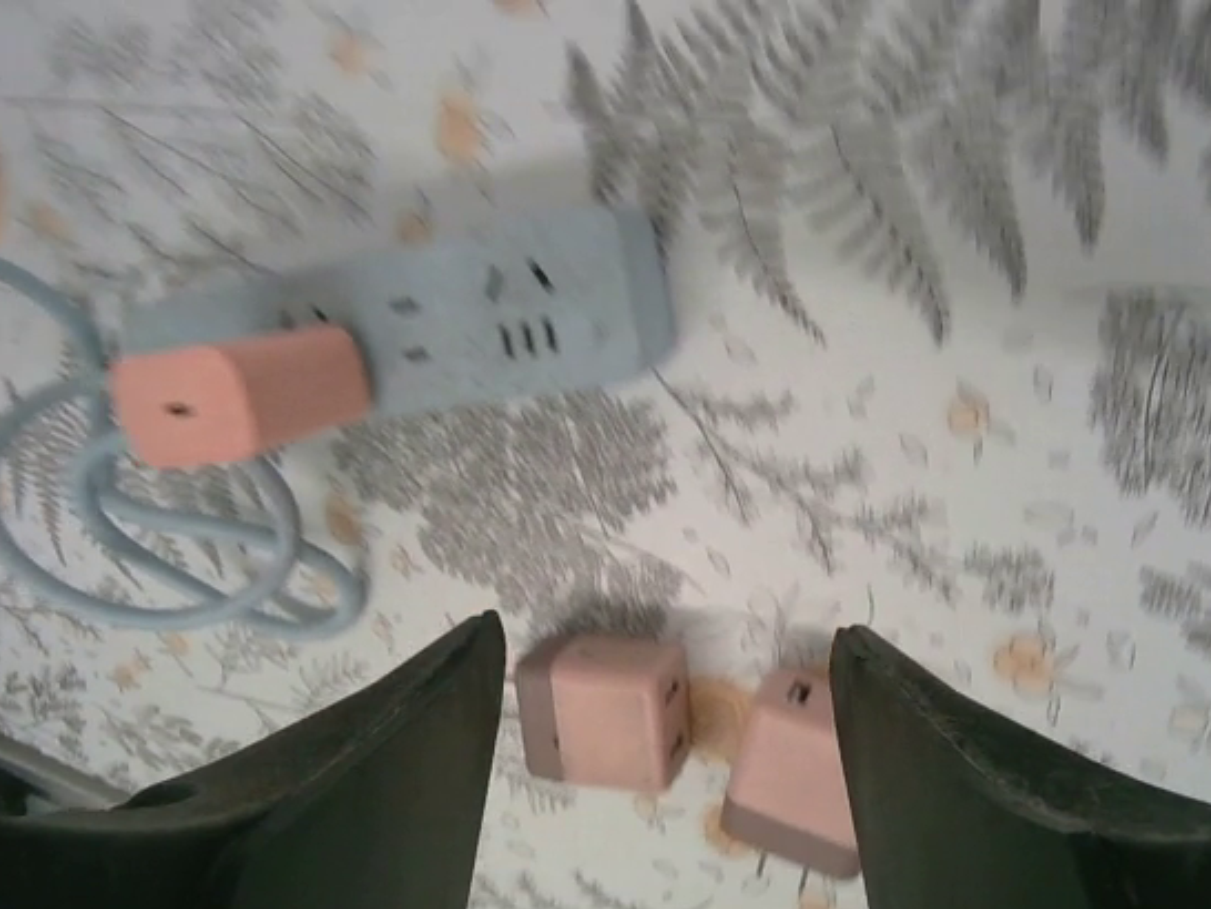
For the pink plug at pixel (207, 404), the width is 2.7 centimeters.
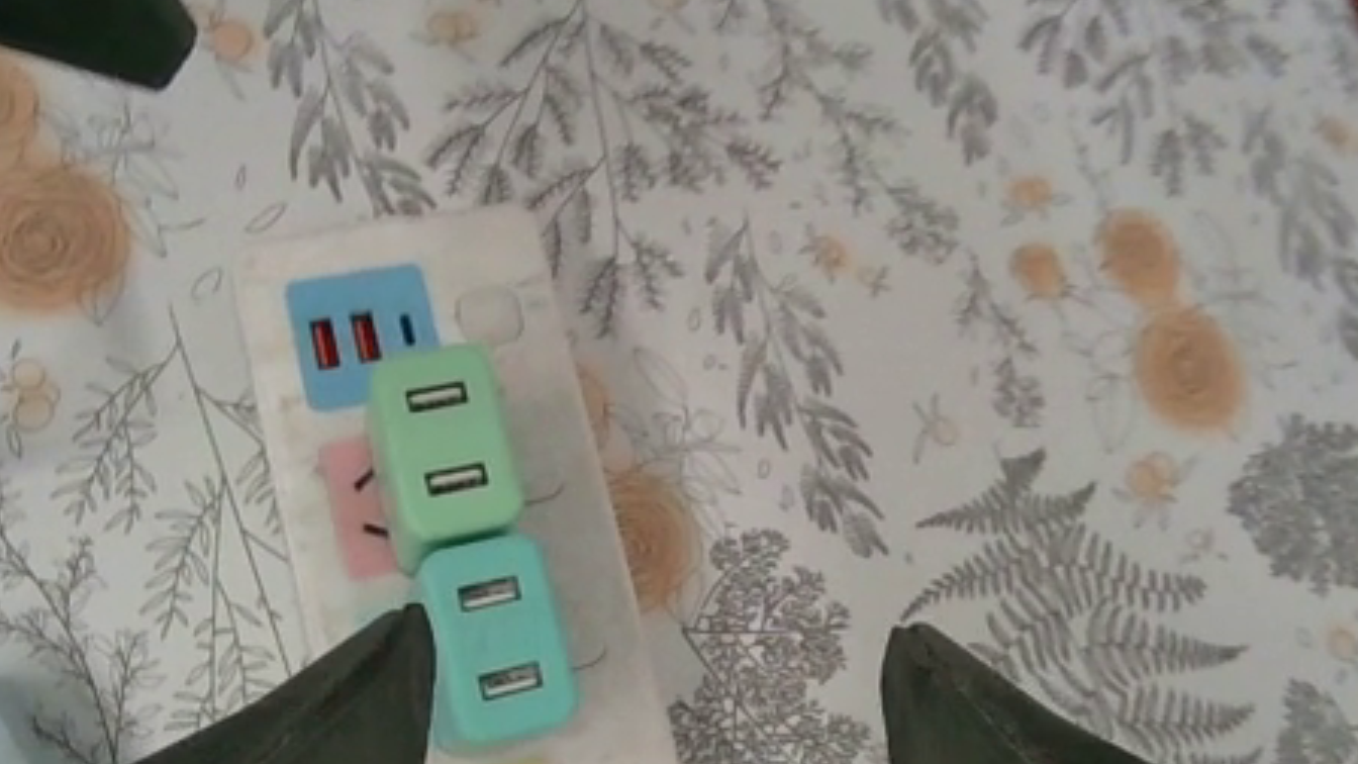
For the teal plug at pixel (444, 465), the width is 2.8 centimeters.
